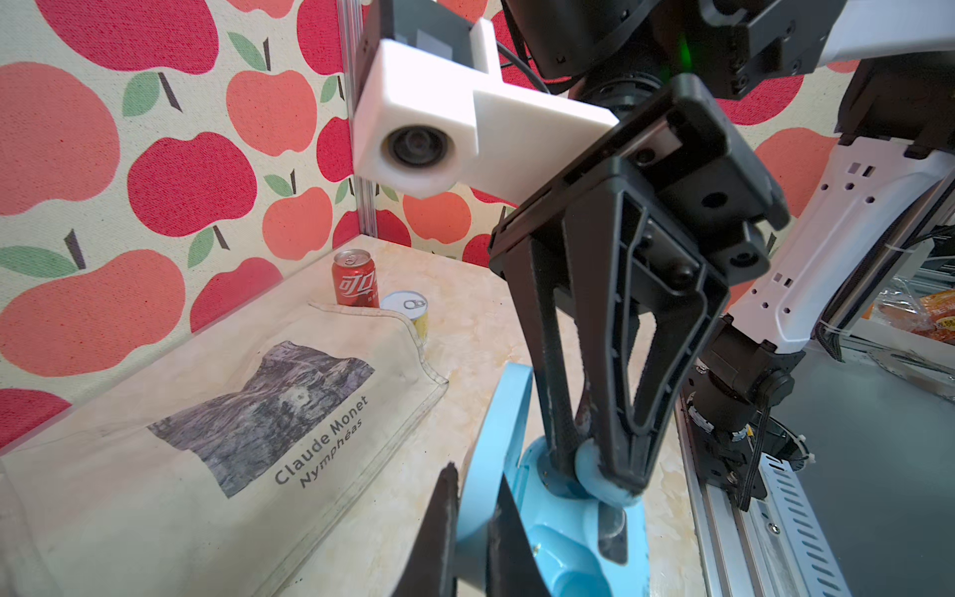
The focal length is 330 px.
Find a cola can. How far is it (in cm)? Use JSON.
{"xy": [356, 281], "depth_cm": 50.5}
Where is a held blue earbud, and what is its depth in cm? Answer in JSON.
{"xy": [589, 462], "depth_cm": 8.9}
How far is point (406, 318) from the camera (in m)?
0.468
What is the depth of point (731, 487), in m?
0.384
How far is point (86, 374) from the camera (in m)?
0.438
